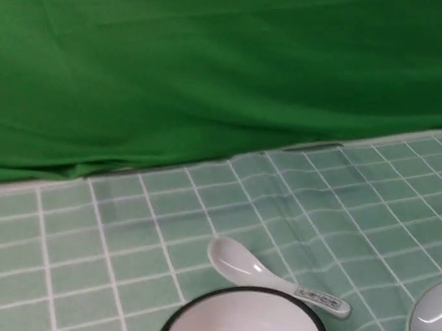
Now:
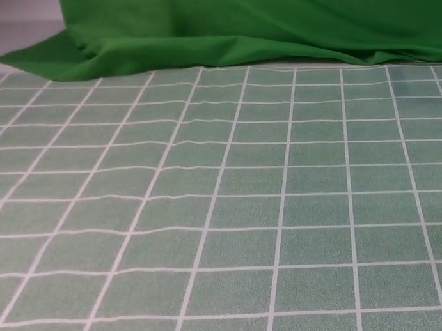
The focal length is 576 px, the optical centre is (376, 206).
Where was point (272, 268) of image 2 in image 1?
out of view
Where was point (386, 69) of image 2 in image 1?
[90, 185]
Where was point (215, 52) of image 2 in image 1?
out of view
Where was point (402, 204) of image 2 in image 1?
out of view
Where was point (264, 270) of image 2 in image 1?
out of view
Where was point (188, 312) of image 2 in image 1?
out of view
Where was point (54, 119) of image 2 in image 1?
out of view
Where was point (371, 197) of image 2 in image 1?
out of view
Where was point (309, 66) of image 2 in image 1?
out of view
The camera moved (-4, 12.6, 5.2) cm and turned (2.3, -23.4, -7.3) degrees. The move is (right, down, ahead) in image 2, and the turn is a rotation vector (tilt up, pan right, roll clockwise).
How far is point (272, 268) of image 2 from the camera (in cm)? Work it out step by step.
Match in image 1: out of view, so can't triangulate
Depth by eye ~ 34.6 cm
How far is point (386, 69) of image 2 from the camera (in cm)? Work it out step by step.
Match in image 1: (90, 185)
Lens distortion: small
With the camera's turn undone = (90, 185) rotated by (-2.3, 23.4, 7.3) degrees = (348, 191)
Shift in y = 191 - 69 = 122 px
Pixels from centre = 191 - 206 = -15 px
Depth = (focal length * move down - pixels from centre * move ahead) / shift = (576 * 12.6 - (-15) * 5.2) / 122 = (7257.6 - (-78)) / 122 = 7335.6 / 122 = 60.1 cm
